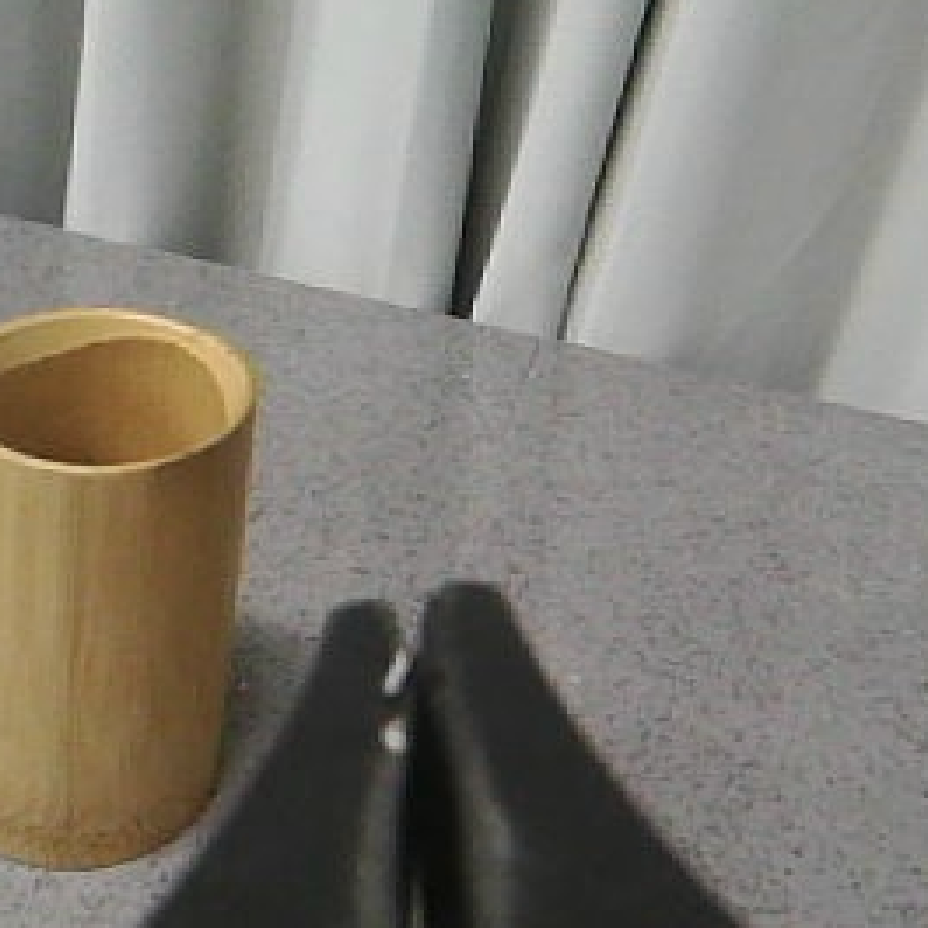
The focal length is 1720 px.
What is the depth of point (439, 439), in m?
0.684
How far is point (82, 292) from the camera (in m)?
0.756
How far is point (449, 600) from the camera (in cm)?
11.2
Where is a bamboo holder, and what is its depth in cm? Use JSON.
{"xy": [92, 425], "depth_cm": 48.4}
